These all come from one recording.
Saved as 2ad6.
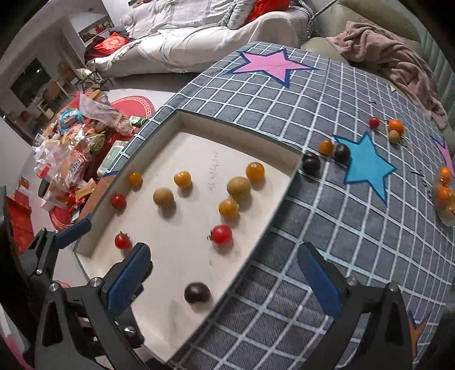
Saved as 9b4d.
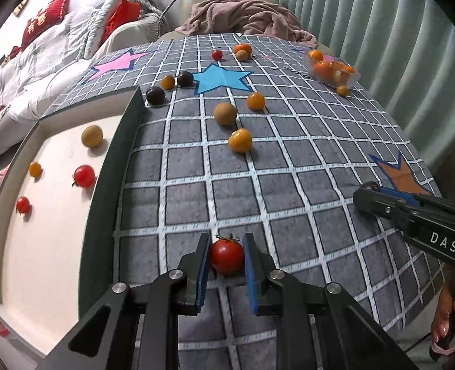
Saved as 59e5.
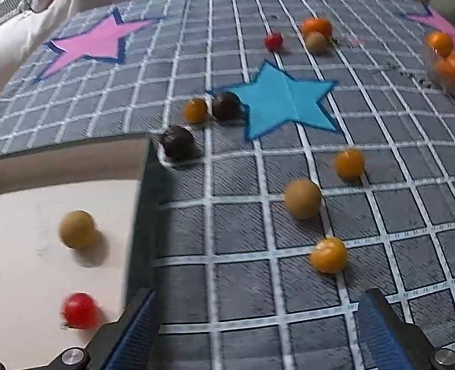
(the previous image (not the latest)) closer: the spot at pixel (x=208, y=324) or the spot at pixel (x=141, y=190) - the spot at pixel (x=208, y=324)
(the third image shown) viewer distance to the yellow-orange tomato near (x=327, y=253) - 17.2 cm
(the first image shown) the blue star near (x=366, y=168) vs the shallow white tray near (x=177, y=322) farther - the blue star
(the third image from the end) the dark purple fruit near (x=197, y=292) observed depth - 15.4 cm
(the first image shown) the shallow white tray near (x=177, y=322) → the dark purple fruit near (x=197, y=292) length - 6.0 cm
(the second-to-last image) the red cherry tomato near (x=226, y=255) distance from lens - 10.3 cm
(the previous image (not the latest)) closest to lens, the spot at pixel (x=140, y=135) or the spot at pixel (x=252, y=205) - the spot at pixel (x=252, y=205)
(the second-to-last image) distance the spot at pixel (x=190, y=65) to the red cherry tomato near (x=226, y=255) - 35.1 cm
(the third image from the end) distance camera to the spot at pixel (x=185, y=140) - 26.4 cm
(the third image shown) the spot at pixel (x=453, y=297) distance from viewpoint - 15.8 cm
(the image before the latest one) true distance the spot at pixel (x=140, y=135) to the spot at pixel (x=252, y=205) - 13.9 cm
